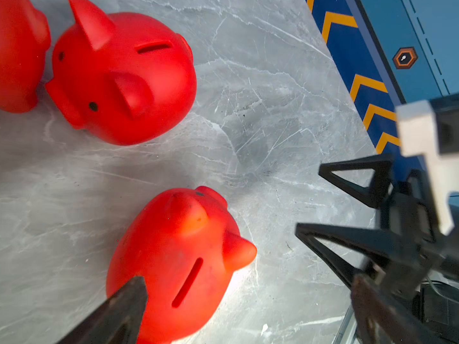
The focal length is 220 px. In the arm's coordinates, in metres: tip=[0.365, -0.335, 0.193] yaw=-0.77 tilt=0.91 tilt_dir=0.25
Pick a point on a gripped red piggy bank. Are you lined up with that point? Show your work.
Gripped red piggy bank: at (0, 35)
Where the gripper would land if lowered straight down: (194, 266)
Gap right in the picture: about -0.129 m
Gap up in the picture: about 0.135 m
Picture right, in the arm's axes = (cos(yaw), sin(yaw)) = (cos(-0.77), sin(-0.77)) = (0.718, -0.696)
Picture up, in the arm's axes = (-sin(yaw), cos(yaw)) = (0.696, 0.718)
Move = gap right * picture right + gap up * picture up = -0.129 * (0.718, -0.696) + 0.135 * (0.696, 0.718) = (0.001, 0.187) m
Target = tip + move = (0.365, -0.335) + (0.001, 0.187) = (0.366, -0.148) m
Distance to move = sqrt(0.001^2 + 0.187^2) = 0.187 m
Lined up (within 0.02 m)? 0.187 >= 0.02, so no
